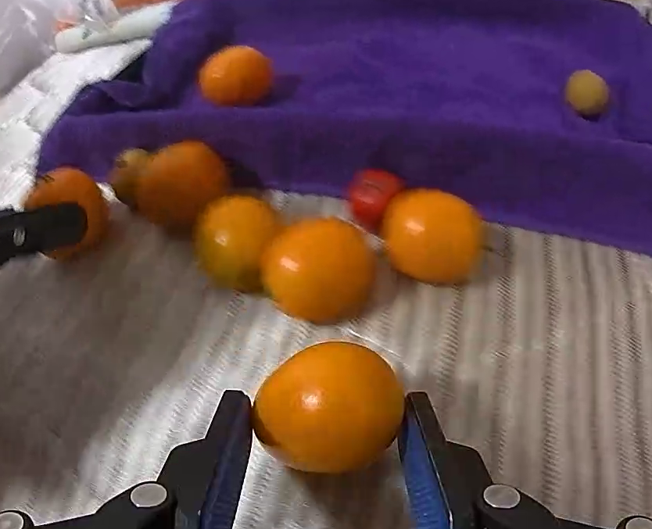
Operator: For this image, determine the depth of the striped quilt seen at x=628, y=416. [cm] A rough figure will do. Reply in plain English.
Robot: Seen from the camera, the striped quilt seen at x=628, y=416 lies at a depth of 12 centimetres.
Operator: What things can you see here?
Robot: I can see several orange fruits, a small red round item, a small yellowish-brown round item, a purple cloth, a pale striped fabric and black gripper fingers.
Operator: Say the depth of the yellow-orange citrus seen at x=327, y=405. [cm] A rough figure will do. Reply in plain English.
Robot: The depth of the yellow-orange citrus seen at x=327, y=405 is 11 centimetres.
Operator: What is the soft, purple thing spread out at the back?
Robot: It is a purple cloth that looks like a towel.
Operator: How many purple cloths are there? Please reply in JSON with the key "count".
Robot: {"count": 1}
